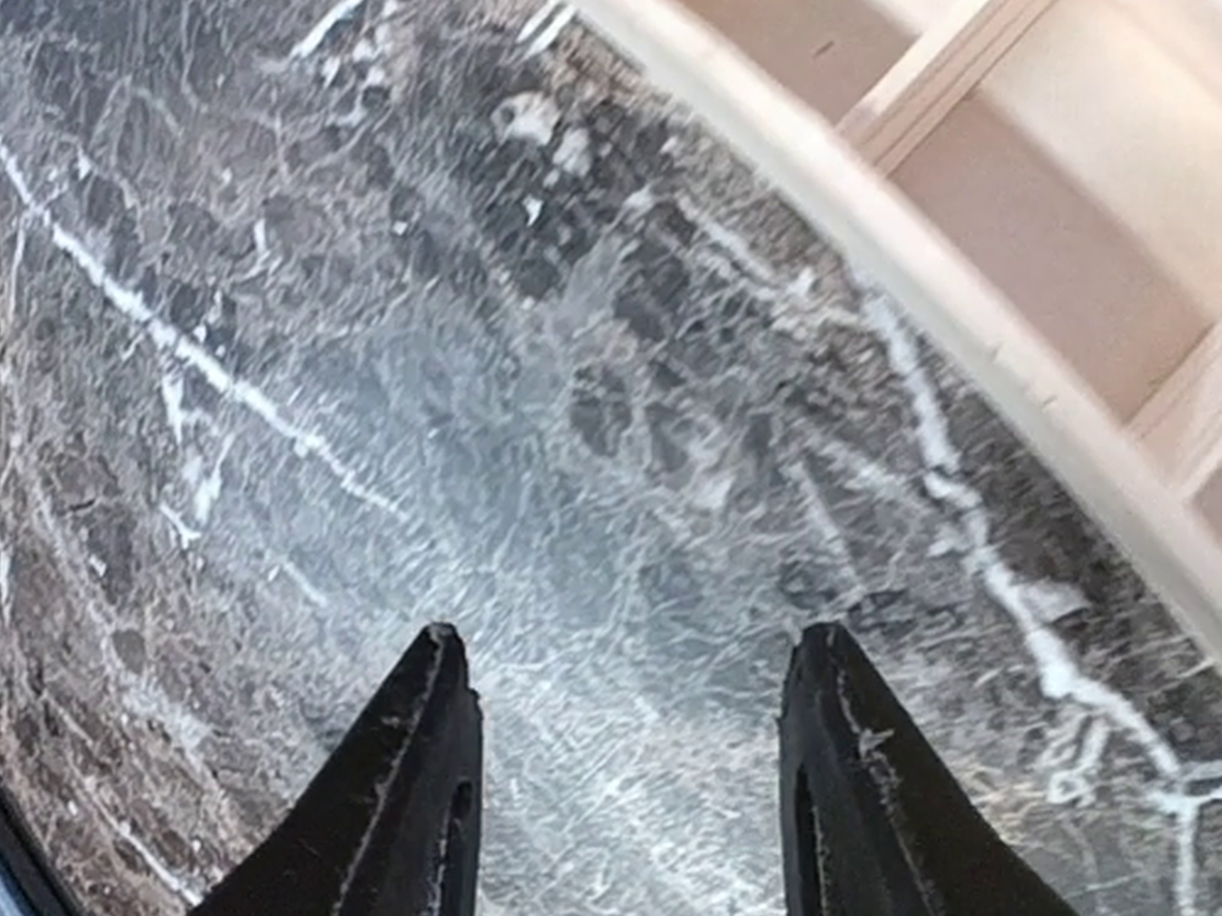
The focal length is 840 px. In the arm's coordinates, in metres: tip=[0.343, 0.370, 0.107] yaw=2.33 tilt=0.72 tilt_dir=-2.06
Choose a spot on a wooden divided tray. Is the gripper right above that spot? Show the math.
Wooden divided tray: pixel (1078, 57)
Where the gripper would land: (757, 554)
Offset right in the image ≈ 0.072 m
Offset up in the image ≈ 0.102 m
Image right, in the arm's axes = (cos(yaw), sin(yaw)) = (cos(2.33), sin(2.33)) = (-0.688, 0.725)
Image up, in the arm's axes = (-sin(yaw), cos(yaw)) = (-0.725, -0.688)
Move = offset right × image right + offset up × image up = 0.072 × (-0.688, 0.725) + 0.102 × (-0.725, -0.688) = (-0.123, -0.018) m
New position = tip + move = (0.343, 0.370) + (-0.123, -0.018) = (0.220, 0.352) m
Distance to move = √((-0.123)² + (-0.018)²) = 0.124 m
Lined up (within 0.02 m)? 0.124 ≥ 0.02, so no
